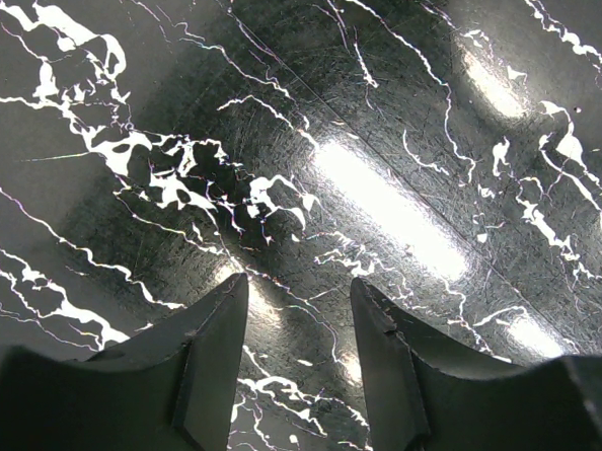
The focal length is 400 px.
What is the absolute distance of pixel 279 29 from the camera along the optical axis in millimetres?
223

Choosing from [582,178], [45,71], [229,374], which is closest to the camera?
[229,374]

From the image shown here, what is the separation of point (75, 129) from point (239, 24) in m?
0.108

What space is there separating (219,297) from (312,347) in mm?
160

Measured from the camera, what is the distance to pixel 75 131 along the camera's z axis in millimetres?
222

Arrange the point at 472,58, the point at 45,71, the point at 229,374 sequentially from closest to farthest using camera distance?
1. the point at 229,374
2. the point at 45,71
3. the point at 472,58

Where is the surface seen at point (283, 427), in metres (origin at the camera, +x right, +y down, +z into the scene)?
(-0.012, 0.141, 0.270)

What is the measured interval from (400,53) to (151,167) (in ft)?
0.524

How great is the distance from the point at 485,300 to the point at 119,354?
0.833ft

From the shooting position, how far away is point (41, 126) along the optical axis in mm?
219

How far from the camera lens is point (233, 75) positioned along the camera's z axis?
0.225 metres

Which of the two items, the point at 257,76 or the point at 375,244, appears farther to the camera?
the point at 375,244

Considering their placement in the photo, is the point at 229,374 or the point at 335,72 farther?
the point at 335,72

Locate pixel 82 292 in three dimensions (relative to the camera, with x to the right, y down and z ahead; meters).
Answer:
(-0.133, 0.041, 0.239)

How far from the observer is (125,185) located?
0.754 feet

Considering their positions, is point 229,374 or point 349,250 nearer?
point 229,374

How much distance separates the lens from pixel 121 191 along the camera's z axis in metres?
0.230

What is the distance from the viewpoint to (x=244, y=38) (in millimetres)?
222

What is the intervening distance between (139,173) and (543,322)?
0.946 ft

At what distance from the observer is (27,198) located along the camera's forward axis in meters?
0.226

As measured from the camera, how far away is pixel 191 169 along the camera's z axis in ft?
0.761

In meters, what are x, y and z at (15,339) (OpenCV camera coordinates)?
(-0.175, 0.070, 0.240)
